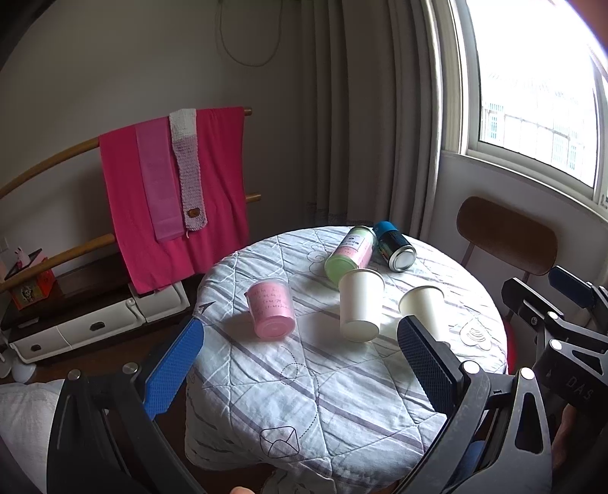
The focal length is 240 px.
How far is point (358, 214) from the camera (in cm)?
124.5
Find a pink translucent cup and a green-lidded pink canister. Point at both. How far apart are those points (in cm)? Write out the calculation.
Pink translucent cup: pixel (269, 297), depth ≈ 31.0 cm
Green-lidded pink canister: pixel (353, 252), depth ≈ 39.4 cm
Offset across the image ≈ 14.6 cm
Depth offset = 39.4 - 31.0 = 8.4 cm
Total distance = √(offset across the image² + depth offset²) = √(14.6² + 8.4²) = 16.8 cm
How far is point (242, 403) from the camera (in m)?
0.221
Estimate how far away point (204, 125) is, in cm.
90.7
